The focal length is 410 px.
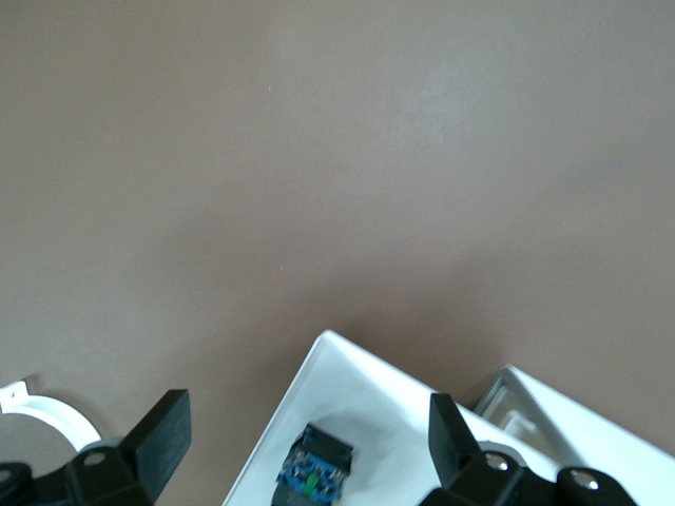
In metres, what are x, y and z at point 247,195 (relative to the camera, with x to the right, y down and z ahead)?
(-0.087, -0.056, 0.384)

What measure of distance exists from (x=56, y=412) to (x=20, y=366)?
0.064 m

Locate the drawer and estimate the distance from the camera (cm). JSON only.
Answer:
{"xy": [359, 395], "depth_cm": 24.4}

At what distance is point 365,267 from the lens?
37.9cm

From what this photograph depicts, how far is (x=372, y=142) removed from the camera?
366 millimetres

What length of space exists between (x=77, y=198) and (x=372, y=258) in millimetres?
300

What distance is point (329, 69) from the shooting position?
363mm

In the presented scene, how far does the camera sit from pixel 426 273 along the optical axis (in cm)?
37.3

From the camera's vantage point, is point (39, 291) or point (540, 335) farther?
point (39, 291)

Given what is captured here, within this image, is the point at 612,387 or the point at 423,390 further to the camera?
the point at 612,387

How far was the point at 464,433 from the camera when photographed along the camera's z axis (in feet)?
0.389

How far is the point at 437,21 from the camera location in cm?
34.8

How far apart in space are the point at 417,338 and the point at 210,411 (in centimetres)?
22.2

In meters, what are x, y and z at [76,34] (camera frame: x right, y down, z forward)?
(-0.252, -0.210, 0.386)

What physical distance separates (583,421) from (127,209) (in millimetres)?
470

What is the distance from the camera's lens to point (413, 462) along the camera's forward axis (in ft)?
0.808

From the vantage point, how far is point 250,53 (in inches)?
14.53

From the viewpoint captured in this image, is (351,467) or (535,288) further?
(535,288)
